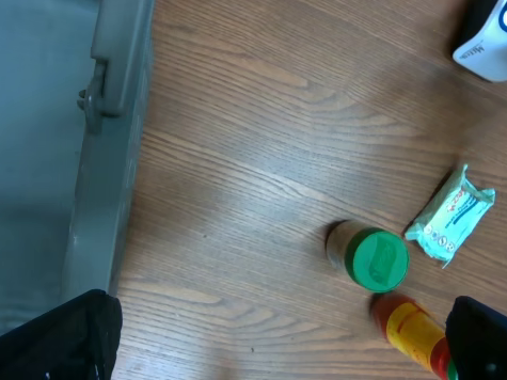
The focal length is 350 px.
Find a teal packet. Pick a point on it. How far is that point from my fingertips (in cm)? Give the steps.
Where the fingertips would meet: pixel (277, 311), depth ~ 9.5 cm
Teal packet: pixel (444, 224), depth ~ 44.2 cm
Forward = object depth - fingertip depth = 44.2 - 9.5 = 34.7 cm
Right of the fingertips ~ 21.0 cm
Down from the fingertips ~ 1.2 cm
Total distance = sqrt(forward**2 + right**2 + down**2) = sqrt(34.7**2 + 21.0**2 + 1.2**2) = 40.6 cm
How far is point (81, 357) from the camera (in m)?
0.083
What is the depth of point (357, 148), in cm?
44.5
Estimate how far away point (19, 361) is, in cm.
6.3
